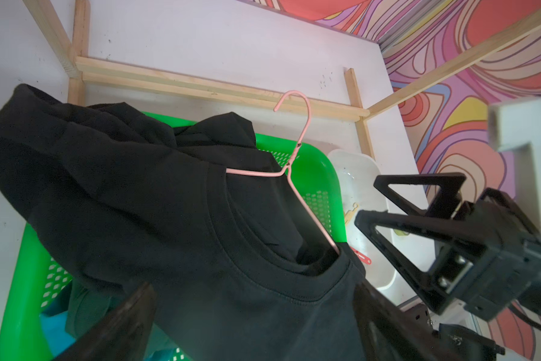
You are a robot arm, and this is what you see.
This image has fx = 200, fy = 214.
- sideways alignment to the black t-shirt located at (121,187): left by 0.112 m
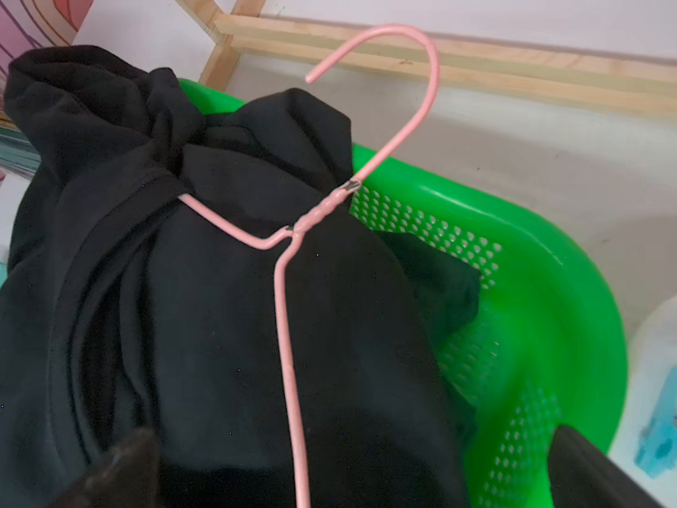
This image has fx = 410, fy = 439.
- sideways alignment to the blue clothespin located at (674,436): right by 0.175 m
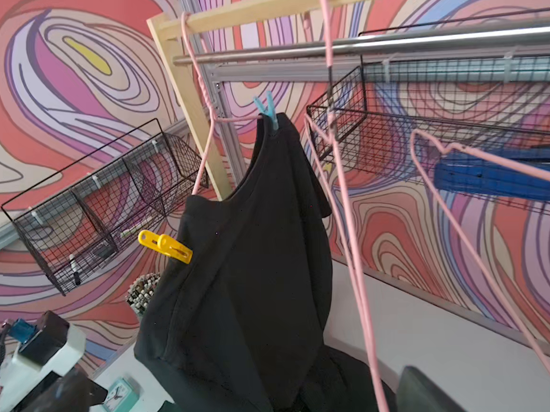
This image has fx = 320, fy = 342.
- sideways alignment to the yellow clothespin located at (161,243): left by 0.076 m
